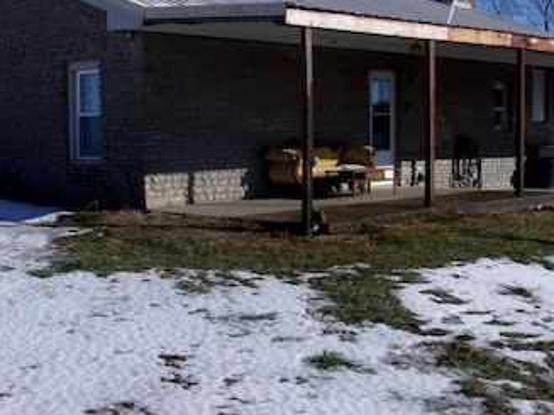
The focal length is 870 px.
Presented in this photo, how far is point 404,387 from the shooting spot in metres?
5.25

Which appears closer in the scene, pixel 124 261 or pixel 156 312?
pixel 156 312

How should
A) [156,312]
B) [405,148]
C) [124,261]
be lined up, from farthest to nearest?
[405,148], [124,261], [156,312]

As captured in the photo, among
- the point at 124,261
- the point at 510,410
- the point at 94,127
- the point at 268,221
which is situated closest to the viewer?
the point at 510,410

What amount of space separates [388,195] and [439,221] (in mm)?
2390

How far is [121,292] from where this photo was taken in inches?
294

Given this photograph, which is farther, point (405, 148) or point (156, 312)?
point (405, 148)

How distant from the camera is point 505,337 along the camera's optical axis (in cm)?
638

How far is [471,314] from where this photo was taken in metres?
6.99

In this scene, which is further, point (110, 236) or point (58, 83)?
point (58, 83)

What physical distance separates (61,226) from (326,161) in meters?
4.84

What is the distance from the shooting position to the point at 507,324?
6753 millimetres

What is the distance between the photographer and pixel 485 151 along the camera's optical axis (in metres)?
18.9

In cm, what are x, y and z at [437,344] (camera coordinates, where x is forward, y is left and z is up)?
(613, -112, -96)

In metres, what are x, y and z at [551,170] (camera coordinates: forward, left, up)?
(19.10, -5.96, 0.82)

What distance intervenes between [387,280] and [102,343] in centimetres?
300

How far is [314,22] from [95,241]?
3453mm

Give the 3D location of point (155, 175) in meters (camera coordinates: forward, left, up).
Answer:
(12.05, 1.71, 0.45)

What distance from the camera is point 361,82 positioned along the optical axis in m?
15.5

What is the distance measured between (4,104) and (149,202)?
365cm

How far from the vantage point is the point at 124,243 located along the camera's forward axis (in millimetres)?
9600

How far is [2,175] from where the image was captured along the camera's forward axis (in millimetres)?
14109

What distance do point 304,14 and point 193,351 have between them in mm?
4689
